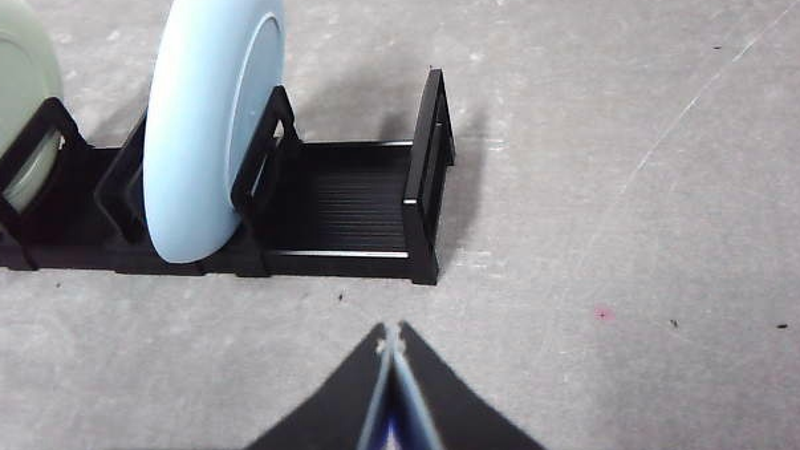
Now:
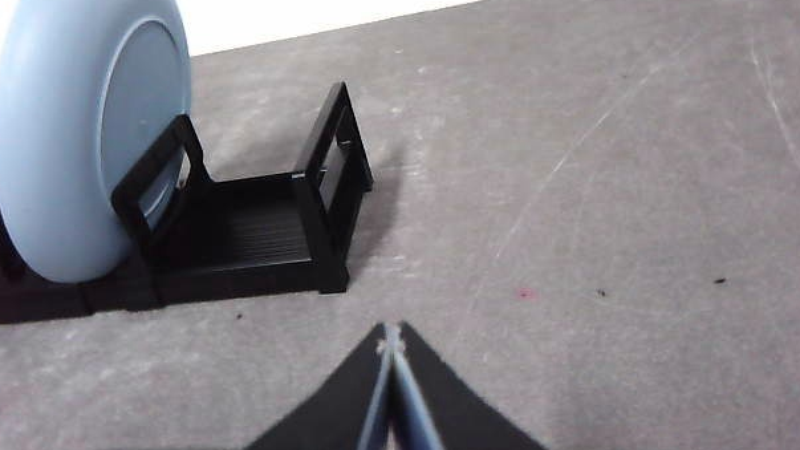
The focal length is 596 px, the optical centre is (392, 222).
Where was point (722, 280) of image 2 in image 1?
[784, 326]
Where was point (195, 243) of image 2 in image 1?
[290, 209]
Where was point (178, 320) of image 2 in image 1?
[285, 293]
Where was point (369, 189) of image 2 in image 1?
[452, 164]
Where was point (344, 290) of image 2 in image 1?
[435, 283]
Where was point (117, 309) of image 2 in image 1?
[227, 273]
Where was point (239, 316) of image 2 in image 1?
[340, 297]
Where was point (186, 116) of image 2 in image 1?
[281, 86]
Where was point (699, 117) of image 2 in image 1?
[789, 120]
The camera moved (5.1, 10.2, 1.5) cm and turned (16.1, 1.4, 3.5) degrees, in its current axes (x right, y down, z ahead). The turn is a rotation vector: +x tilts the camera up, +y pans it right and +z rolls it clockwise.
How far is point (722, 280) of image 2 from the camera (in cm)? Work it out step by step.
Match in image 1: (784, 326)
Lens distortion: small
Without the rotation = (784, 326) rotated by (-16.1, -1.4, -3.5) degrees = (808, 482)
Shift in y = 482 - 280 = 202 px
Pixels from centre = 482 - 222 = 260 px
Depth = (focal length * move down - pixels from centre * move ahead) / shift = (596 * 10.2 - 260 * 1.5) / 202 = (6079.2 - 390) / 202 = 5689.2 / 202 = 28.2 cm
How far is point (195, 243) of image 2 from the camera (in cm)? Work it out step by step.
Match in image 1: (290, 209)
Lens distortion: small
Without the rotation = (290, 209) rotated by (-16.1, -1.4, -3.5) degrees = (276, 387)
Shift in y = 387 - 243 = 144 px
Pixels from centre = 387 - 222 = 165 px
Depth = (focal length * move down - pixels from centre * move ahead) / shift = (596 * 10.2 - 165 * 1.5) / 144 = (6079.2 - 247.5) / 144 = 5831.7 / 144 = 40.5 cm
